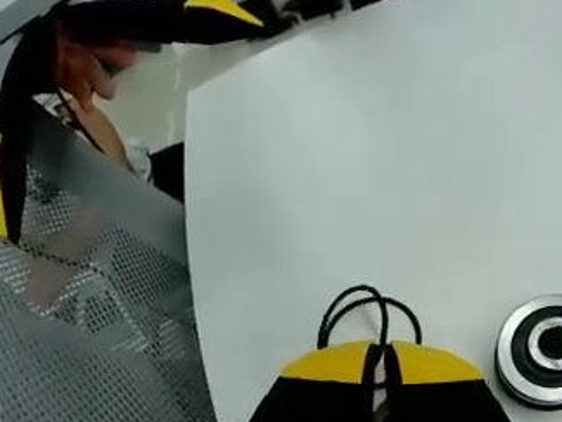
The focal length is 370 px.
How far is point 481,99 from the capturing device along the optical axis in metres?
0.22

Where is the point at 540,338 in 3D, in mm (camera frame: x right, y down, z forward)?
(82, 47, 95)

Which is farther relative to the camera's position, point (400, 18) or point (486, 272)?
point (400, 18)

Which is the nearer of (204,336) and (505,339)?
(505,339)

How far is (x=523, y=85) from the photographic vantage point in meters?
0.21

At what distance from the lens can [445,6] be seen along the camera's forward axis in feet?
1.25

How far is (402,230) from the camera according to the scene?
0.18m

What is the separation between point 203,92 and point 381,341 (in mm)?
419

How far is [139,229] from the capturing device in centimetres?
25.6

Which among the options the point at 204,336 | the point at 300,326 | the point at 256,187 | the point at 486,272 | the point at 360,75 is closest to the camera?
the point at 486,272

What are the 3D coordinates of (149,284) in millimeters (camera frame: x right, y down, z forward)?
(-89, 50, 231)

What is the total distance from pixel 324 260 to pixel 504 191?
10.1 centimetres

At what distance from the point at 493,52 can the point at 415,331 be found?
0.26m

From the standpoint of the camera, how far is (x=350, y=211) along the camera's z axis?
0.672ft

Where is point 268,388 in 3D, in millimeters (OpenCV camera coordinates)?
(-10, 80, 153)

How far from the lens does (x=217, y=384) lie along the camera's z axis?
0.17 meters

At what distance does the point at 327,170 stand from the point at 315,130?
5.4 centimetres

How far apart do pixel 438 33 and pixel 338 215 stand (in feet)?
0.84

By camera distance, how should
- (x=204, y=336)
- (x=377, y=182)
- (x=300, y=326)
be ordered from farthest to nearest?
(x=377, y=182) > (x=204, y=336) > (x=300, y=326)

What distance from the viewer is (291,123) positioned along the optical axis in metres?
0.30

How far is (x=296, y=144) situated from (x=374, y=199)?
97 millimetres

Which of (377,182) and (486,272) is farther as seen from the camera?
(377,182)

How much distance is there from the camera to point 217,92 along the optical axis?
1.469 feet
